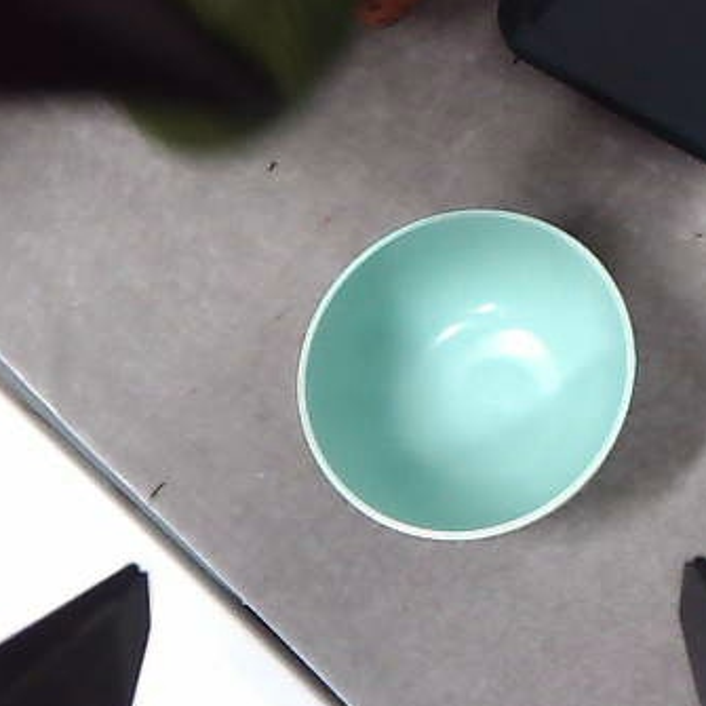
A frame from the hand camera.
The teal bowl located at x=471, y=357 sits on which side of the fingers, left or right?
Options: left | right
right
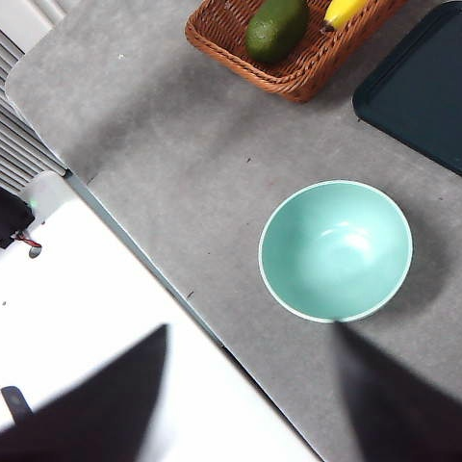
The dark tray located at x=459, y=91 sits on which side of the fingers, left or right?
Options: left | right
right
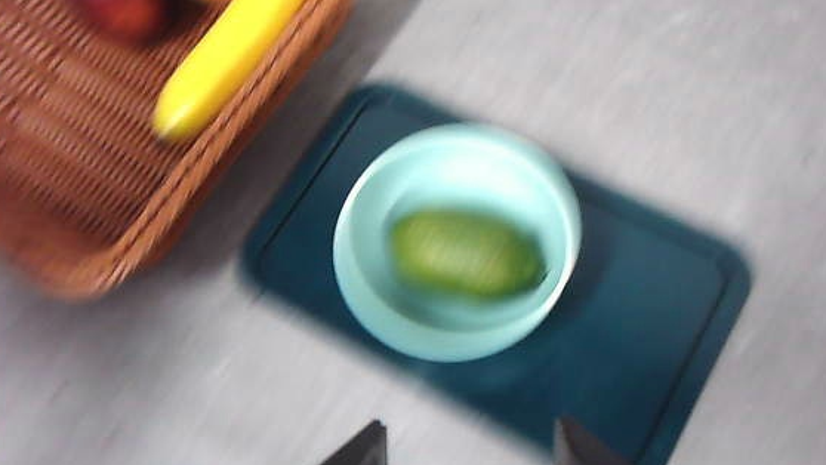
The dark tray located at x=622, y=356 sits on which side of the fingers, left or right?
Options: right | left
right
